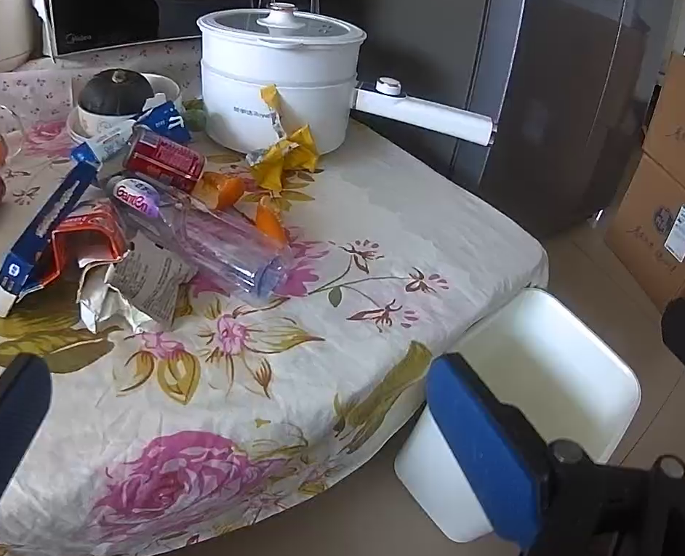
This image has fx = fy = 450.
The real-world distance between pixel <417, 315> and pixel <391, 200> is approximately 0.194 metres.
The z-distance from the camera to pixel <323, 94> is 0.532 metres.
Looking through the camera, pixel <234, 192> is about 0.470 metres away.
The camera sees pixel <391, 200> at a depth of 0.560 metres.
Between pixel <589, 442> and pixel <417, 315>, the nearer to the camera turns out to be pixel <417, 315>.
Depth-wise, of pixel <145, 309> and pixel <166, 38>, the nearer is pixel <145, 309>.
